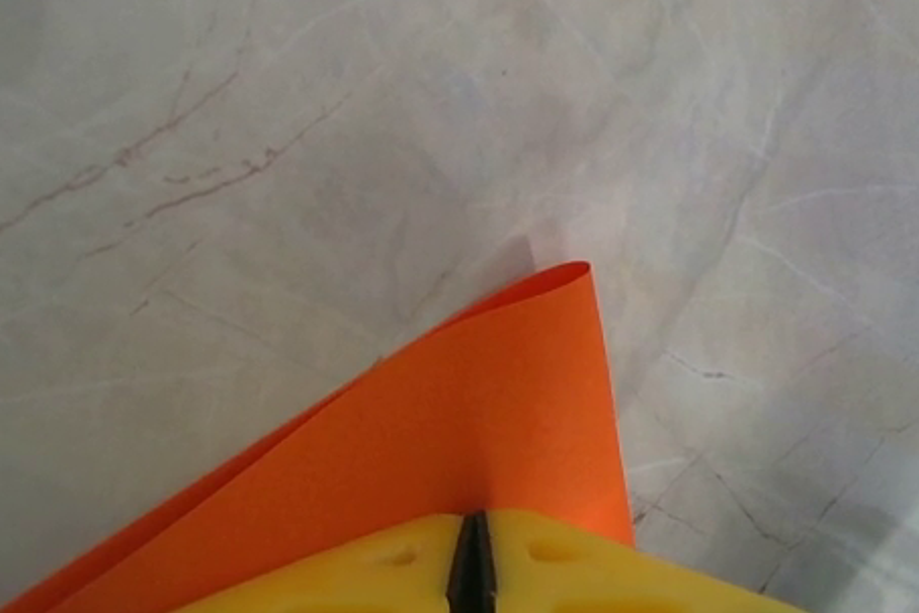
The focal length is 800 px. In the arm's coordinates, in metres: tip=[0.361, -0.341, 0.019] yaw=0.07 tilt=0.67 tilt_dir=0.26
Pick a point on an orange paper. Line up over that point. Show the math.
Orange paper: pixel (434, 427)
Spot straight below the gripper: (466, 546)
Offset right in the picture ~ -0.006 m
Offset up in the picture ~ 0.019 m
Picture right, in the arm's axes = (cos(yaw), sin(yaw)) = (cos(0.07), sin(0.07)) = (0.998, 0.070)
Picture up, in the arm's axes = (-sin(yaw), cos(yaw)) = (-0.070, 0.998)
Move = offset right * picture right + offset up * picture up = -0.006 * (0.998, 0.070) + 0.019 * (-0.070, 0.998) = (-0.007, 0.019) m
New position = tip + move = (0.361, -0.341) + (-0.007, 0.019) = (0.354, -0.322) m
Length of the move = sqrt((-0.007)**2 + 0.019**2) = 0.02025 m
Already lined up (within 0.02 m)? 0.02025 >= 0.02, so no
